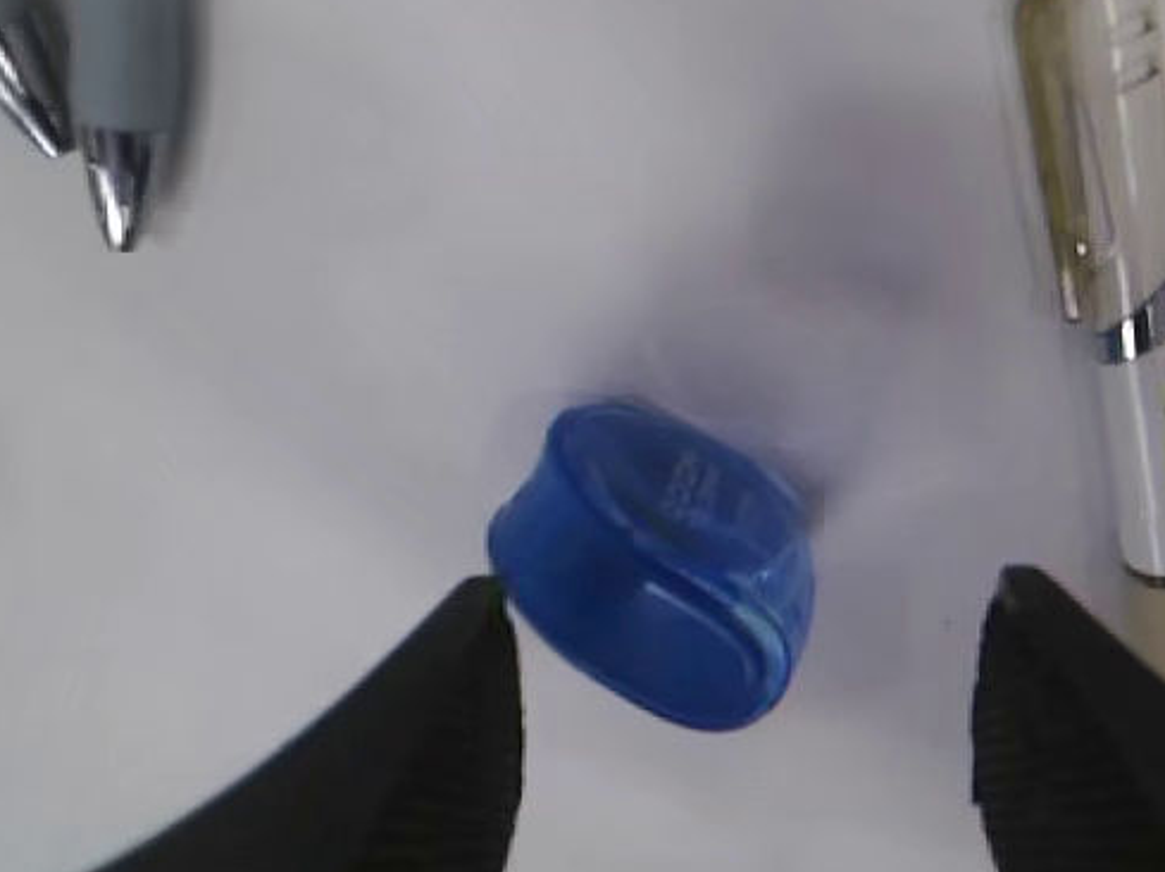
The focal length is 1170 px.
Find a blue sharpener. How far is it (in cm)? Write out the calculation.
Pixel: (658, 592)
Opposite edges: (527, 479), (803, 649)
Apparent size = sqrt((803 - 527)**2 + (649 - 479)**2) = 324 px
Actual size ~ 3.8 cm
Distance from the camera = focal length * actual size / apparent size = 1170 * 3.8 / 324 = 13.7 cm
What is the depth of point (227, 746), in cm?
18.1
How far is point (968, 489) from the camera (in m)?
0.161
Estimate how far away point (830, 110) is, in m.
0.144
